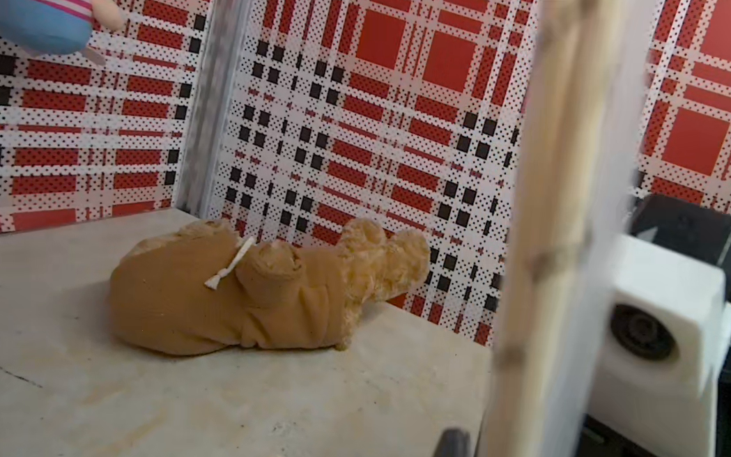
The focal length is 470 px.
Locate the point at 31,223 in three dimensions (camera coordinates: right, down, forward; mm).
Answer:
(-401, -11, 716)

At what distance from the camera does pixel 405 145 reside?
730mm

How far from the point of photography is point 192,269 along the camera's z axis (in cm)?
47.7

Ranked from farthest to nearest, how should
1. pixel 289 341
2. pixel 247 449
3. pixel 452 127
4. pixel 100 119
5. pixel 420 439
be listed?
pixel 100 119 > pixel 452 127 > pixel 289 341 > pixel 420 439 > pixel 247 449

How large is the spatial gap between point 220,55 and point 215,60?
1.1 cm

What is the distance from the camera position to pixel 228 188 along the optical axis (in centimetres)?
88.2

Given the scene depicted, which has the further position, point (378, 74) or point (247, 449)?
point (378, 74)

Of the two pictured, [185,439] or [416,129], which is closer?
[185,439]

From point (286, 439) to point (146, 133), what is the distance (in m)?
0.539

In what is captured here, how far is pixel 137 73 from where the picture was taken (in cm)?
74.8

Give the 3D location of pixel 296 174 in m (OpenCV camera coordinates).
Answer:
(-0.103, -0.086, 0.823)

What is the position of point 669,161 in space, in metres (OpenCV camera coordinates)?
(0.411, -0.083, 0.558)

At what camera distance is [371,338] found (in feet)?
1.954

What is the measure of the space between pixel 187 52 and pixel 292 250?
0.473 m

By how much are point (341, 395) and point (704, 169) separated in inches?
20.45

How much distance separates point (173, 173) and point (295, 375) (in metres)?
0.481

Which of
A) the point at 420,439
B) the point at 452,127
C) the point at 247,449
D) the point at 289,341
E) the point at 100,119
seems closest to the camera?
the point at 247,449

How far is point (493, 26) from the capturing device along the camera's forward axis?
2.090ft

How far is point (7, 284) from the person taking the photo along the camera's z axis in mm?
555

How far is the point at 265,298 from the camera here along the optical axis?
471 mm

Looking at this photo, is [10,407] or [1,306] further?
[1,306]

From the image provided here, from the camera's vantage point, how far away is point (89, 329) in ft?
1.684

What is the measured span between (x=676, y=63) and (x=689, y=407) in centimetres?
58.4
